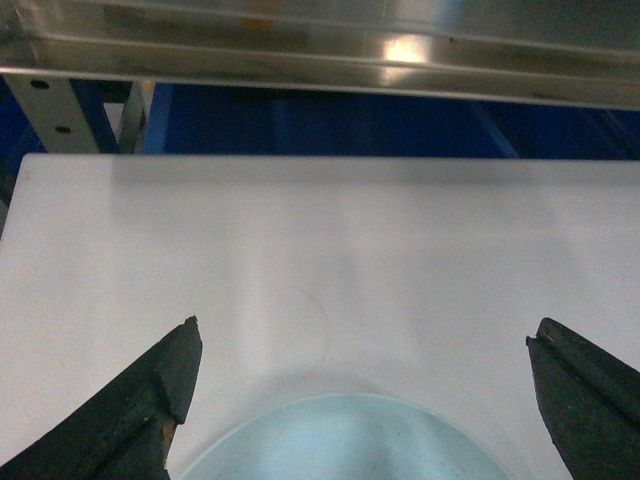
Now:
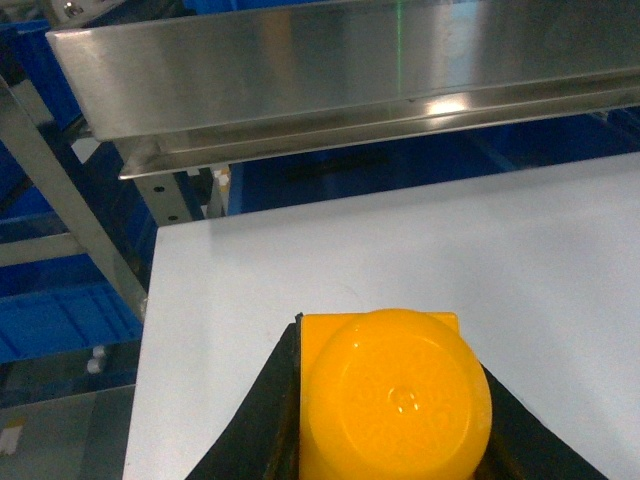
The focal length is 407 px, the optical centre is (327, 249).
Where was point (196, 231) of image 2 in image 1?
[88, 172]
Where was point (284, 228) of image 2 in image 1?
[226, 190]
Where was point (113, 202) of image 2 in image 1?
out of view
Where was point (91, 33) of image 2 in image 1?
out of view
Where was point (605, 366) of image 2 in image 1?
hidden
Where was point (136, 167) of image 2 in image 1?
out of view
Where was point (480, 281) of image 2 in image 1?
[482, 312]
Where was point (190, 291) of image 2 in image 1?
[65, 273]
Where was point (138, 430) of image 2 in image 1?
out of view
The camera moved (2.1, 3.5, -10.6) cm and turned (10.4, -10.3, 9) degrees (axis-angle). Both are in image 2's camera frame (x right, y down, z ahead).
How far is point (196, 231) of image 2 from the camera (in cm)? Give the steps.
In image 1: (88, 172)
Lens distortion: small
Corrected for the turn = (88, 172) rotated by (-10.4, 10.3, -9) degrees = (177, 279)
Shift in y = 279 − 231 = 48 px
Pixels from centre = 279 − 249 = 30 px
Depth = (focal length × move down − pixels from centre × move ahead) / shift = (407 × 3.5 − 30 × (-10.6)) / 48 = (1424.5 − (-318)) / 48 = 1742.5 / 48 = 36.3 cm
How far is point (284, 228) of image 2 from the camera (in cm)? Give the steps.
In image 1: (226, 190)
Lens distortion: small
Corrected for the turn = (226, 190) rotated by (-10.4, 10.3, -9) degrees = (300, 275)
Shift in y = 275 − 228 = 47 px
Pixels from centre = 275 − 249 = 26 px
Depth = (focal length × move down − pixels from centre × move ahead) / shift = (407 × 3.5 − 26 × (-10.6)) / 47 = (1424.5 − (-275.6)) / 47 = 1700.1 / 47 = 36.2 cm
